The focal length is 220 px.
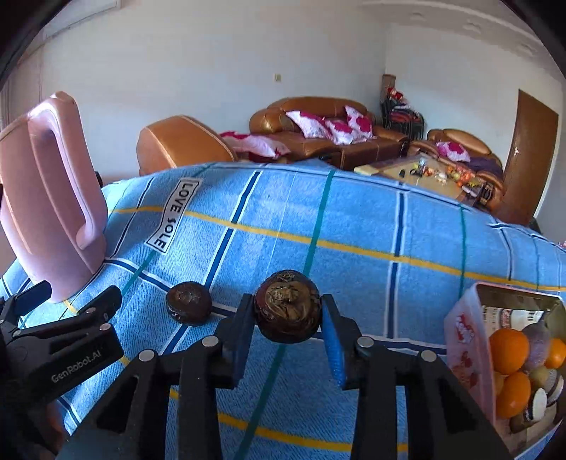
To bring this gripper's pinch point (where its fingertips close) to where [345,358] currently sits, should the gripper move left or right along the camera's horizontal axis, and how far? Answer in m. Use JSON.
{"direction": "right", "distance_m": 0.020}

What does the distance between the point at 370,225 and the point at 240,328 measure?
153 millimetres

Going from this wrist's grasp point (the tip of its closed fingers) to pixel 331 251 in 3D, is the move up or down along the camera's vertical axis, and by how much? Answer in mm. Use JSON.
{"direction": "up", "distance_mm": 30}

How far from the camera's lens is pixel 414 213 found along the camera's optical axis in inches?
7.41

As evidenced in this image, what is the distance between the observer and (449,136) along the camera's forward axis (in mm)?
2357

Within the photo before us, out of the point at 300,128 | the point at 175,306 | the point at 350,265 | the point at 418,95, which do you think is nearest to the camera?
the point at 175,306

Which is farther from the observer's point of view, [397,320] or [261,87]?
[261,87]

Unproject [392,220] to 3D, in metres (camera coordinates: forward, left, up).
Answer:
(0.190, -0.103, 0.022)

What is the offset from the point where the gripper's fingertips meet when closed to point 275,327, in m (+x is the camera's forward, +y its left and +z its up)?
(-0.025, 0.006, -0.006)

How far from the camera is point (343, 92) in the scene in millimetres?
2601

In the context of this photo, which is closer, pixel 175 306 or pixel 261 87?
pixel 175 306

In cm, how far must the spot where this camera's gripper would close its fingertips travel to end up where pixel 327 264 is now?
6.8

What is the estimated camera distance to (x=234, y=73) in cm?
166.8

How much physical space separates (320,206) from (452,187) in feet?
5.21

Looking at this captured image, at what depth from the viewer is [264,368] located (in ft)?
0.43

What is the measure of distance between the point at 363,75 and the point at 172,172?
3.87 meters

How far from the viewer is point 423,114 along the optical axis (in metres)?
2.79

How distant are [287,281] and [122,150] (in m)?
2.14

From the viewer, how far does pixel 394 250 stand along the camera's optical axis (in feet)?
0.60

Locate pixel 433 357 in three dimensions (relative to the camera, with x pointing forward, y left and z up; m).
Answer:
(0.059, -0.055, -0.042)

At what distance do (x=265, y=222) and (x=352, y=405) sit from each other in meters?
0.17

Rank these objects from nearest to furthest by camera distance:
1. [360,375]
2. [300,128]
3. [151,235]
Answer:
[360,375] < [151,235] < [300,128]

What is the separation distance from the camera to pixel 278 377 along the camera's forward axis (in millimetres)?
125

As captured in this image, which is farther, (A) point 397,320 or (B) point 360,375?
(A) point 397,320

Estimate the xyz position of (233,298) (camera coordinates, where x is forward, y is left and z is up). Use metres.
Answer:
(0.172, 0.043, -0.046)

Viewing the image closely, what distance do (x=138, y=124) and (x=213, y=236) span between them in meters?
2.02

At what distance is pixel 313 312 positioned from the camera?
4.24 inches
